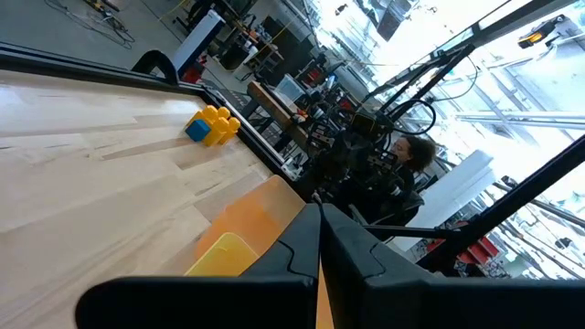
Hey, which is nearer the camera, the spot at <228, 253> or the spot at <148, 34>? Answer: The spot at <228, 253>
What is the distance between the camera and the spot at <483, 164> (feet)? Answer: 13.9 ft
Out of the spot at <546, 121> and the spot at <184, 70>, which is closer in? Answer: The spot at <184, 70>
